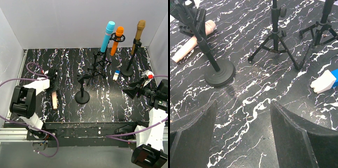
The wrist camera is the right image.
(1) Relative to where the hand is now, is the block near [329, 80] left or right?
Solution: right
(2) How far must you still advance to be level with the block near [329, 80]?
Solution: 0.147 m
